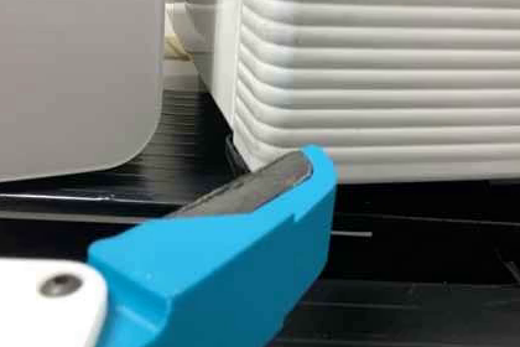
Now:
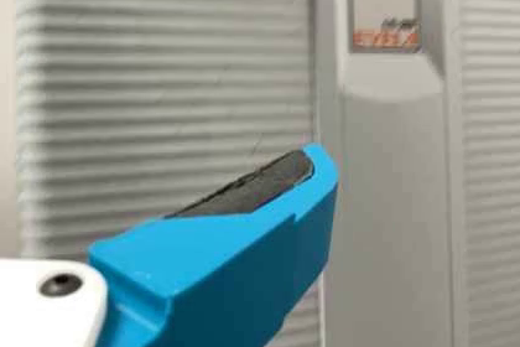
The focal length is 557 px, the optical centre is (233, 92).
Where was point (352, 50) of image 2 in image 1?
out of view
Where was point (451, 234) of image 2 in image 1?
out of view
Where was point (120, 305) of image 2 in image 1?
on the gripper
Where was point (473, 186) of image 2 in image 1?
out of view
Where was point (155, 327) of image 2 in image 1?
on the gripper
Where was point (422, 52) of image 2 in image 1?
out of view
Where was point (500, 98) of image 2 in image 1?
out of view
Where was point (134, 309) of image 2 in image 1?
on the gripper
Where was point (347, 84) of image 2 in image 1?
out of view
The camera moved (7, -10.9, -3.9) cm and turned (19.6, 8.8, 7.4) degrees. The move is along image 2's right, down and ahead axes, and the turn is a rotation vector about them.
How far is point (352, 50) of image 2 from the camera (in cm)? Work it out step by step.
Match in image 1: out of view, so can't triangulate
Estimated depth ≈ 19.4 cm
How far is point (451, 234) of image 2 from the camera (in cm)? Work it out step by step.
Match in image 1: out of view, so can't triangulate
Estimated depth ≈ 20.0 cm
